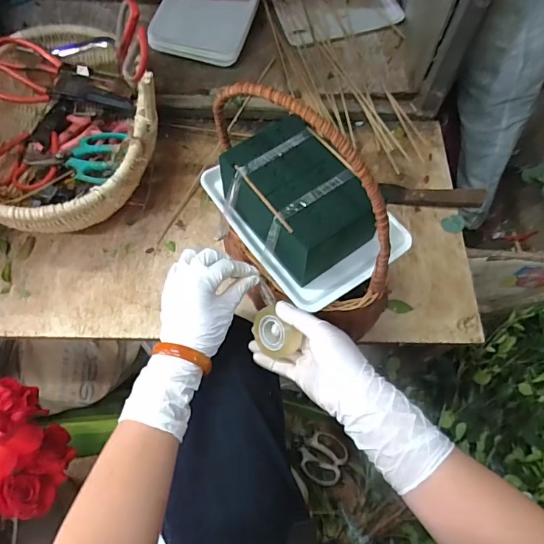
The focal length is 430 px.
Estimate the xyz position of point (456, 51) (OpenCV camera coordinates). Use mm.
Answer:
(294, -352, 684)

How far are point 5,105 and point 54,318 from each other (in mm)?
370

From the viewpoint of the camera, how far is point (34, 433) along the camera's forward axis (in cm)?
50.3

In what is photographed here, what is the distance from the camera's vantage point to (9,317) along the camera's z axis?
0.60 meters

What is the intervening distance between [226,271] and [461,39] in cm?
54.2

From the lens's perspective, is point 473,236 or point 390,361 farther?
point 473,236

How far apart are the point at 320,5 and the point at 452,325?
0.69 m

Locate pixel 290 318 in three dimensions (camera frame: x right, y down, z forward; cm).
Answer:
(1.8, 4.7, 43.5)

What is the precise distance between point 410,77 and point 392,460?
70.2cm

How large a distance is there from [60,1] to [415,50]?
2.367ft

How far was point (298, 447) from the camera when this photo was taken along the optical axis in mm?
907

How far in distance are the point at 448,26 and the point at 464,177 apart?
431mm

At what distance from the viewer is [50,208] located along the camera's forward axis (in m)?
0.53

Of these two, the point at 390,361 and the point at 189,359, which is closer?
the point at 189,359

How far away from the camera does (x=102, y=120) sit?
0.72 m

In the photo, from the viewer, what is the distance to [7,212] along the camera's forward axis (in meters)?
0.52

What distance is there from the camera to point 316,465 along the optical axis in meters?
0.90

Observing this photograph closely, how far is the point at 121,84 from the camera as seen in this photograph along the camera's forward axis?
70.7 cm

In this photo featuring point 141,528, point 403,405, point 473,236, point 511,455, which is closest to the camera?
point 141,528

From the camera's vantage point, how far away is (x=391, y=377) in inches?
33.49

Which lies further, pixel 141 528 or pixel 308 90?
pixel 308 90

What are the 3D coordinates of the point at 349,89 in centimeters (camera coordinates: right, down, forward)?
(14.0, -33.2, 78.1)

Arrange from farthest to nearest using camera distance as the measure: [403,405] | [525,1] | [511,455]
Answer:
[511,455], [525,1], [403,405]
